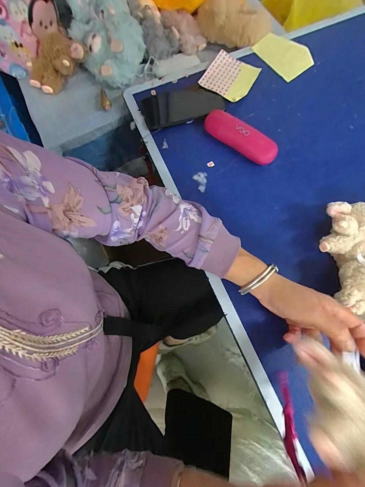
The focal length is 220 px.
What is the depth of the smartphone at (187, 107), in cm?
45.1
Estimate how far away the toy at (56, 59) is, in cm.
47.5
